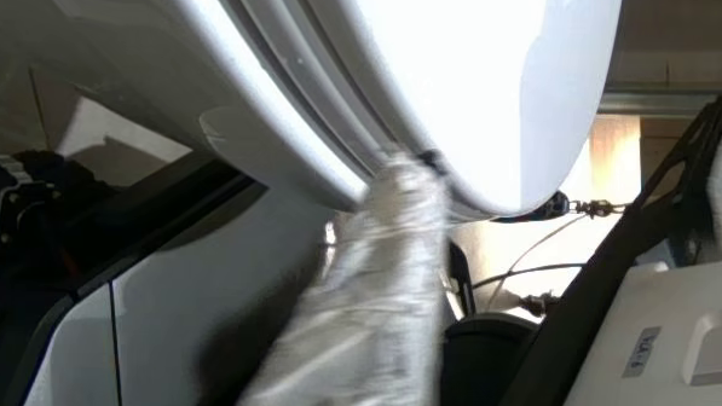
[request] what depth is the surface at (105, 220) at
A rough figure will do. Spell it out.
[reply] seventeen inches
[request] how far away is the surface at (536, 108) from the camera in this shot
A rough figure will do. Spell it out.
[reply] twelve inches
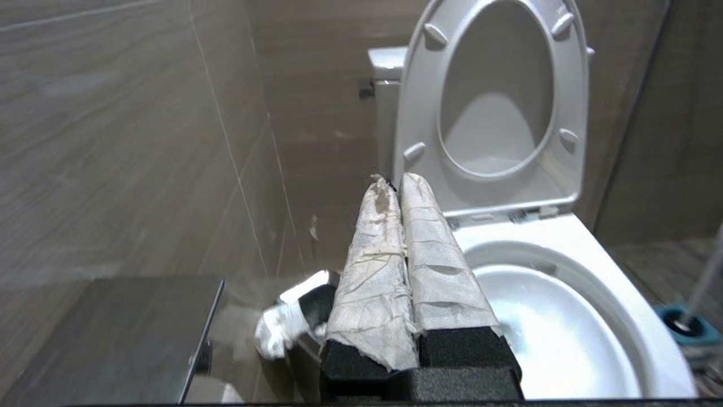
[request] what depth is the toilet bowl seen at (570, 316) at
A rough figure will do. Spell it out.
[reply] twenty-seven inches
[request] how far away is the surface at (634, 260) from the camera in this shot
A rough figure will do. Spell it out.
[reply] forty-seven inches
